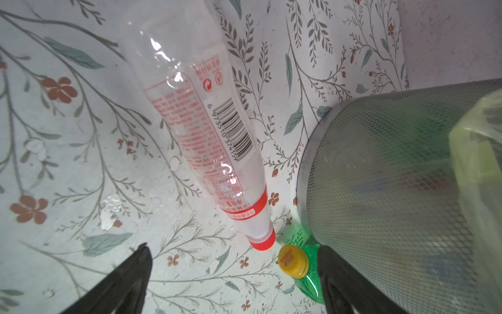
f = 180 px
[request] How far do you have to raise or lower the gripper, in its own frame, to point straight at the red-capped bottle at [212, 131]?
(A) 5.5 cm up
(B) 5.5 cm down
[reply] (A) 5.5 cm up
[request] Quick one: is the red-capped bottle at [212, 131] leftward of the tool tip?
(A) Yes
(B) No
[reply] (A) Yes
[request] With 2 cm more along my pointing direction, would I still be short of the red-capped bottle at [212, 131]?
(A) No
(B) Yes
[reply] (B) Yes
